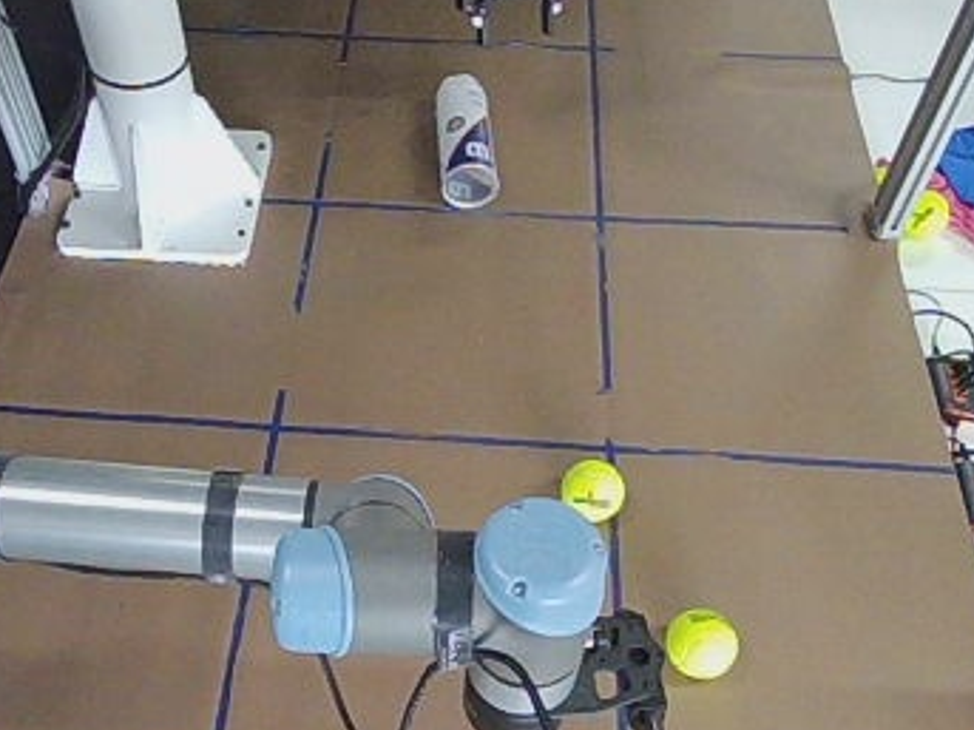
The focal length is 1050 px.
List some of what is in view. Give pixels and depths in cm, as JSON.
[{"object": "orange black power strip", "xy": [955, 379], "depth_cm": 138.3}, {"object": "yellow tennis ball on desk", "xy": [932, 211], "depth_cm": 154.6}]
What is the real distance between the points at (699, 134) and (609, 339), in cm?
44.8
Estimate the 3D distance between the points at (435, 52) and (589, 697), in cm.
128.4
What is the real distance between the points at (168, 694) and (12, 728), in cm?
15.4
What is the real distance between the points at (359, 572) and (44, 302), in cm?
93.0
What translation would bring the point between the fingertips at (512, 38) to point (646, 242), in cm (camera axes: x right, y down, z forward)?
19.1, 24.9, 7.8
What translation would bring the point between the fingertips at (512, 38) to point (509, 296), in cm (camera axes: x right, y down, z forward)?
-0.2, 33.3, 1.5
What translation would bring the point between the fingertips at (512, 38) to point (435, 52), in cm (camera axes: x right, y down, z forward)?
-9.3, -10.9, 32.3
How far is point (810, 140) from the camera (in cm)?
156.2
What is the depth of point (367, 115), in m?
1.589
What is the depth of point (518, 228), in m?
1.454
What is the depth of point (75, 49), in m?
1.286
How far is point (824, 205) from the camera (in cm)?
147.6
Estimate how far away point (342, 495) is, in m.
0.733
